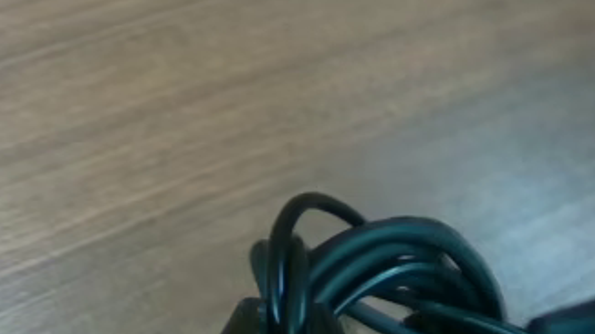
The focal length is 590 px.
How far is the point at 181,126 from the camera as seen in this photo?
0.32 m

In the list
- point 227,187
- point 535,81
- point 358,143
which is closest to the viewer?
point 227,187

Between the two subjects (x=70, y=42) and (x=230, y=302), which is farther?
(x=70, y=42)

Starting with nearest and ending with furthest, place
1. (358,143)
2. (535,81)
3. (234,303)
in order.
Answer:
1. (234,303)
2. (358,143)
3. (535,81)

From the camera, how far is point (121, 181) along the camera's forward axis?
0.30 metres

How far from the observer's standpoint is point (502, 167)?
1.153 feet

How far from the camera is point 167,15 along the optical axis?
0.34 meters

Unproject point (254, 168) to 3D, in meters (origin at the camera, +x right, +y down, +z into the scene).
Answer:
(-0.023, 0.000, 0.317)

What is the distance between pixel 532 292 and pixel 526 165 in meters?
0.08

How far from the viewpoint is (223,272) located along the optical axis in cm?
29.4

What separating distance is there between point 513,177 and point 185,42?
20.7cm

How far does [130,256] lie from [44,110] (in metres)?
0.09

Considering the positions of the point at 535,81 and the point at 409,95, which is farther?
the point at 535,81

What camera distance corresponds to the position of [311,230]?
32.6cm

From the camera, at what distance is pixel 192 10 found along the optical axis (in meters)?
0.34

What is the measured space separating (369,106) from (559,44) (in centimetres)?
15.2

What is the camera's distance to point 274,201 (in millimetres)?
313

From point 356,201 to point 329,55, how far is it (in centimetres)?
9.2

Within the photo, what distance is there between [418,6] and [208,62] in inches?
5.77

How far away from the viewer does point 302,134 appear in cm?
33.1

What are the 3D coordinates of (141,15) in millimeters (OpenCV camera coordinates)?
(-91, -88, 337)

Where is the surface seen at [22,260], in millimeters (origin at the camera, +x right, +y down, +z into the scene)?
(-128, 43, 277)

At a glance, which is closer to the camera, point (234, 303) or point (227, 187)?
point (234, 303)
